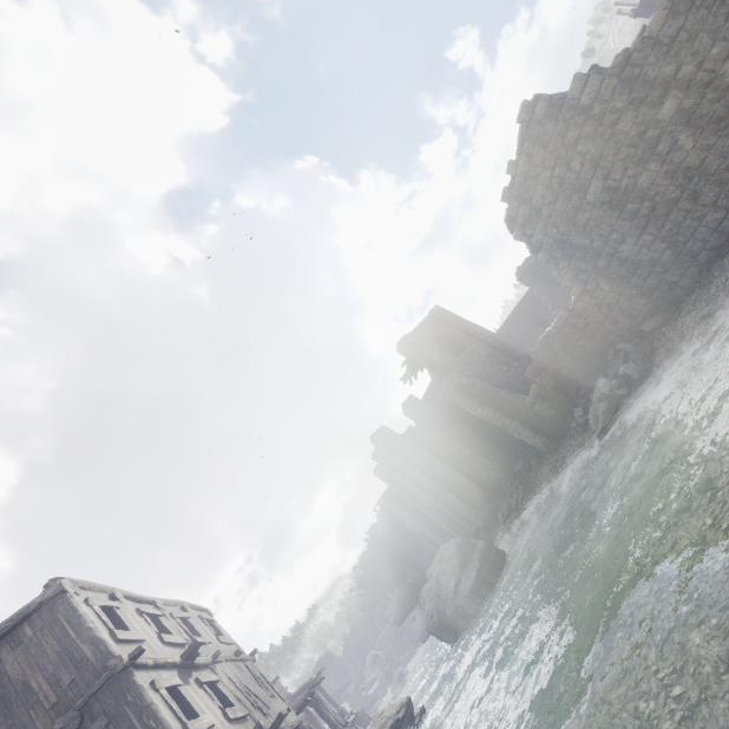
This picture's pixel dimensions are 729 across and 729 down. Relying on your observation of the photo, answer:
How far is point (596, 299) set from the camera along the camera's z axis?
14523 millimetres

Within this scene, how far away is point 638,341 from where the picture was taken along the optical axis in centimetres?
1410

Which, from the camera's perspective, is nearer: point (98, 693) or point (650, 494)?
point (98, 693)

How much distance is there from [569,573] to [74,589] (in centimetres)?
1373

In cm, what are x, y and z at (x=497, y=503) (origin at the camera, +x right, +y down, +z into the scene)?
(1006, 1044, 2839)

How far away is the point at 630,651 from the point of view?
6.62 metres

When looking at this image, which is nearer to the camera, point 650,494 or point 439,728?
point 650,494

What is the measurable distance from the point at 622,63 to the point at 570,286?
7042 mm

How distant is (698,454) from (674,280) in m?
7.11

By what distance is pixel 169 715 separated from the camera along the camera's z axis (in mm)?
7878

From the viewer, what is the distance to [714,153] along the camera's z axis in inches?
396

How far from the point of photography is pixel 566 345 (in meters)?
16.6

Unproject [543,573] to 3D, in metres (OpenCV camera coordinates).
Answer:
(6.76, 7.88, 14.19)

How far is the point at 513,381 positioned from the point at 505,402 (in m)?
2.96

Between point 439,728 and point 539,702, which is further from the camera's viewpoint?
point 439,728

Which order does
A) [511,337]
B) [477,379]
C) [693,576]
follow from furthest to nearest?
[511,337], [477,379], [693,576]

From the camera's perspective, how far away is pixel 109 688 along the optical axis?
7.87 m

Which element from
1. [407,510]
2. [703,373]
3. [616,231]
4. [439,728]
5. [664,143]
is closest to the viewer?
[703,373]

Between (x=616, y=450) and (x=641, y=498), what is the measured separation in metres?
3.54

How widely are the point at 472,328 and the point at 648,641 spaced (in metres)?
28.2

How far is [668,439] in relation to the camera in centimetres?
988

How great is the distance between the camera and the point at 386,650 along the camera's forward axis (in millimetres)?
69609

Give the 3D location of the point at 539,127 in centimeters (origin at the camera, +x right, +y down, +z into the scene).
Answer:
(576, -774, 1224)
